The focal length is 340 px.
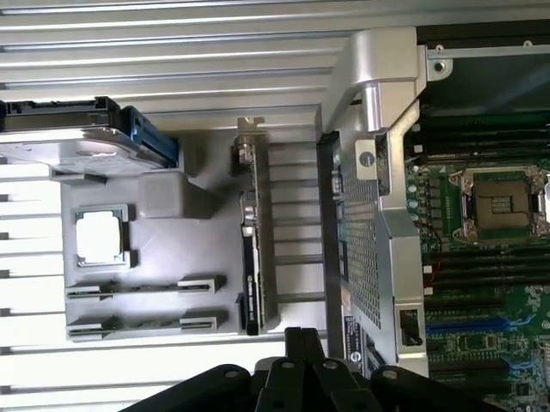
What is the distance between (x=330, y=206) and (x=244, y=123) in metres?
0.144

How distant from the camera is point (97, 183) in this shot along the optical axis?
33.9 centimetres

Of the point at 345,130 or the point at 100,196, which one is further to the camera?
the point at 100,196

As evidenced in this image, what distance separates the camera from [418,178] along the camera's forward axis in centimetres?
33.9

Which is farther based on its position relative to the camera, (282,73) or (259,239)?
(282,73)

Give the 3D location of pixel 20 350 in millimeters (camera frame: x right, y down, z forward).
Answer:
(-269, 149, 354)

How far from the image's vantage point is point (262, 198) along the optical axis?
0.351 meters

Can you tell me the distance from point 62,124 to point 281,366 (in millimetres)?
192

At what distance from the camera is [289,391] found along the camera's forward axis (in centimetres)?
9.1

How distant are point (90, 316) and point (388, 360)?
0.964 ft

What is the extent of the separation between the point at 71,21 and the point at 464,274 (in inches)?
19.48

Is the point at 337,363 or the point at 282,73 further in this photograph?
the point at 282,73

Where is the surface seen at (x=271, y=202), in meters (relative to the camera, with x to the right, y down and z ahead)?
(-0.002, -0.008, 0.360)

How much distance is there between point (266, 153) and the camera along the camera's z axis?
36.1cm

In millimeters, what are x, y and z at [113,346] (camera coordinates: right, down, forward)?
(-169, 144, 354)

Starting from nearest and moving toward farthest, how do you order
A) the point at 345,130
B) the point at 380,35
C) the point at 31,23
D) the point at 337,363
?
the point at 337,363 → the point at 380,35 → the point at 345,130 → the point at 31,23

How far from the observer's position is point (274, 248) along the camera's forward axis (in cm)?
35.8

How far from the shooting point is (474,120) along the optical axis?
1.112 feet

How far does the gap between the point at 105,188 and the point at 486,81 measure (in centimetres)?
35.5

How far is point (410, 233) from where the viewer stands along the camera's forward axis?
0.187 m

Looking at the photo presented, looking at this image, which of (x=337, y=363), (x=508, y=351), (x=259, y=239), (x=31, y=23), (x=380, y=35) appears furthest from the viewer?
(x=31, y=23)

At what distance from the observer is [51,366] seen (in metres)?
0.351

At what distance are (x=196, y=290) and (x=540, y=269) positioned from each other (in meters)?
0.340
